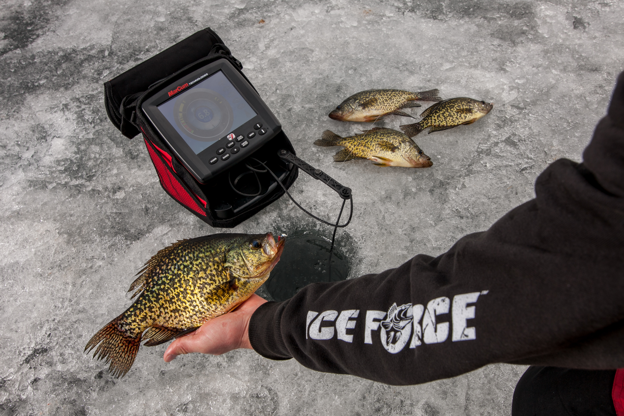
width of the black padded carrying case ... 23 cm
the black padded carrying case span ... 35 cm
